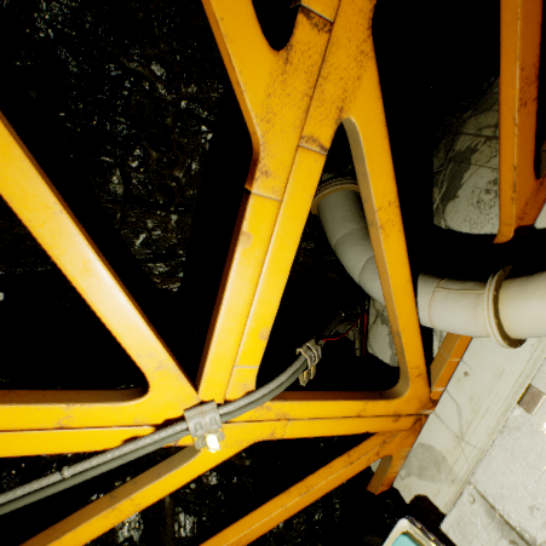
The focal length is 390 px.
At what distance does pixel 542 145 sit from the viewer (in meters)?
3.20

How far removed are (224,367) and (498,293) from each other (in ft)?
6.62

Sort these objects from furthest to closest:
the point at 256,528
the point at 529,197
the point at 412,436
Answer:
the point at 412,436, the point at 256,528, the point at 529,197

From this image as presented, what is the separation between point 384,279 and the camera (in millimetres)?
3034

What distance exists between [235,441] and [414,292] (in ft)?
6.37

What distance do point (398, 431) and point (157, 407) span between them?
253 centimetres

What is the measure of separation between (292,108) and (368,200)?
2.70 ft

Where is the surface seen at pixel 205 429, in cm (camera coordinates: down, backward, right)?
(112, -268, -48)

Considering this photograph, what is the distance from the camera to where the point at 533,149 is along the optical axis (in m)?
2.98

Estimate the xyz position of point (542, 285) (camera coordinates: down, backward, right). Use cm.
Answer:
(8, -244, 177)

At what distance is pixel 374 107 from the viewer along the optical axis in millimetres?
2398

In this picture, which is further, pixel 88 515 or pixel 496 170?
pixel 496 170

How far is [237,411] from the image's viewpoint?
2.79m

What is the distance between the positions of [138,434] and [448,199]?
3763 millimetres

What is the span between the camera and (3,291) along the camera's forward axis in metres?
3.75

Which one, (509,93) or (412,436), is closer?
(509,93)

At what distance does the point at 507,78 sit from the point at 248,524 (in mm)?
4317

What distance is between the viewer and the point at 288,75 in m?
2.17

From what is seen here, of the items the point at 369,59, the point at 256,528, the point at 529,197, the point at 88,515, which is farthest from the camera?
the point at 256,528

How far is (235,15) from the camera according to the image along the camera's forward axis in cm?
199

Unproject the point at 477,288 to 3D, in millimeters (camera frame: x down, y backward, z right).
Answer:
(126, -2836, 1548)

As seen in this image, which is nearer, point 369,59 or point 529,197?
point 369,59

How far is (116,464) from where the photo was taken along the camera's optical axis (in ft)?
8.42
